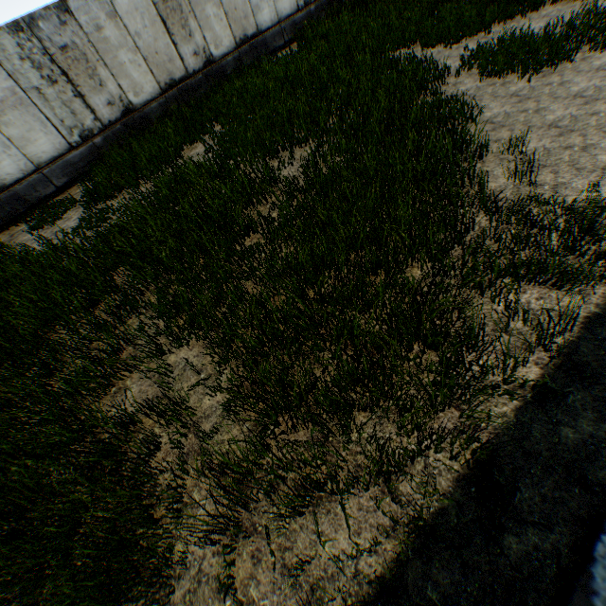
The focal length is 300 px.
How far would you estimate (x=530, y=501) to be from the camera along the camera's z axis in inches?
92.9

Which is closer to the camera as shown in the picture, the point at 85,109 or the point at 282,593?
the point at 282,593

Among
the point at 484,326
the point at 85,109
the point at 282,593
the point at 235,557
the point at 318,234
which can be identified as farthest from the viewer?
the point at 85,109

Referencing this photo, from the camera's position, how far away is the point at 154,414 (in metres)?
3.85

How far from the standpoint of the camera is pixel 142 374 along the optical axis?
159 inches

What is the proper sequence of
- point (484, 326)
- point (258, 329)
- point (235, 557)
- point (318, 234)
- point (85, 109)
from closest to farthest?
1. point (235, 557)
2. point (484, 326)
3. point (258, 329)
4. point (318, 234)
5. point (85, 109)

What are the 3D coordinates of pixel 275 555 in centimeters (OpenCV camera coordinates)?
(-24, 215, 258)

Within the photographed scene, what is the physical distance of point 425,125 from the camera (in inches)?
221

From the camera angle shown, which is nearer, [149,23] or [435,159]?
[435,159]

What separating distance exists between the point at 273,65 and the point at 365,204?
9.46 metres

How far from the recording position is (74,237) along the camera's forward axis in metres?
7.55

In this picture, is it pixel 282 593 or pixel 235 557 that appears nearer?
pixel 282 593

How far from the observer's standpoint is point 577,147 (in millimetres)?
4543

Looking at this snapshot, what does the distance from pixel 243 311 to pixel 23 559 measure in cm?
324

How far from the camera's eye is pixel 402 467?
105 inches

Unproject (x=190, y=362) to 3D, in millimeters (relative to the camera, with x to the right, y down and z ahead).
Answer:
(-1469, 775, 3967)

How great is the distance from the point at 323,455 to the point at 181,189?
6598 mm

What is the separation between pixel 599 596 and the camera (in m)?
1.87

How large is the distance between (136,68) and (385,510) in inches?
545

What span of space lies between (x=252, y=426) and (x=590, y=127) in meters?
6.64

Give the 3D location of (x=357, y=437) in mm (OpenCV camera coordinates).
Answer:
(503, 1247, 2801)

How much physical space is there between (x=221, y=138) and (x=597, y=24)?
9120 millimetres

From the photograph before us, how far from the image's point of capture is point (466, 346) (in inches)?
125
